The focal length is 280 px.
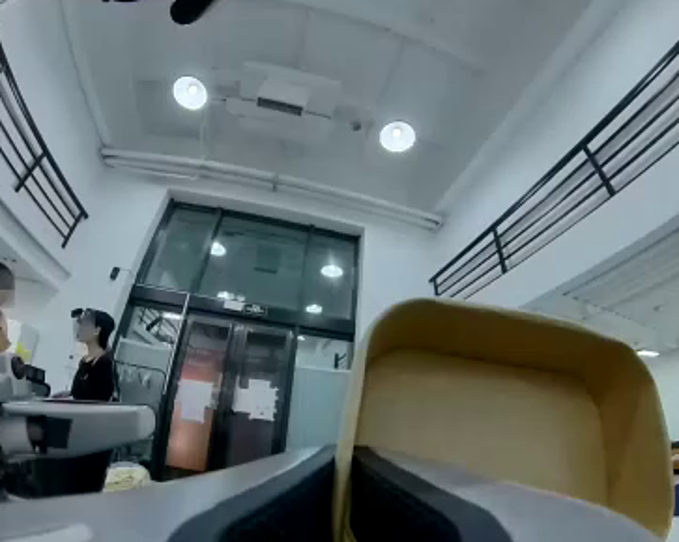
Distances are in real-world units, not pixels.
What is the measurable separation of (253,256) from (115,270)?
2.11m

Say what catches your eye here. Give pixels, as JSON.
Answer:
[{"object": "container", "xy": [505, 412]}]

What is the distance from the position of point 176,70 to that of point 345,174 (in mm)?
3233

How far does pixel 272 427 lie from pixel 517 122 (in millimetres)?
5207

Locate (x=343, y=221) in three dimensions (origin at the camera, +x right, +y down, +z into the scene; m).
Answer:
(0.062, -0.850, 4.855)

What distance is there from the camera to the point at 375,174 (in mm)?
5118

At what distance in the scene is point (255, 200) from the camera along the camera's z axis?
4.62 metres

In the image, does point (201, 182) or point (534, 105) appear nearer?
point (534, 105)

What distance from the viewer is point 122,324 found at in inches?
137.10

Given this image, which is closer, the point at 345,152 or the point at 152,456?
the point at 152,456

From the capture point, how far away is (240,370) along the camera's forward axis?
142.55 inches

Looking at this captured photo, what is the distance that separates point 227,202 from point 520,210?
4350 millimetres

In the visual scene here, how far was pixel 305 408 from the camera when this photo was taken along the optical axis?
11.737ft

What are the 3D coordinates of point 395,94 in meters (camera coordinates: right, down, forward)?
(0.810, -2.644, 3.917)

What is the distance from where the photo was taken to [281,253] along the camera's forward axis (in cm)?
469.9

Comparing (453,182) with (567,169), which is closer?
(567,169)

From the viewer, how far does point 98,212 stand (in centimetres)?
387.8

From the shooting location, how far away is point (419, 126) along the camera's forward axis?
4287 mm
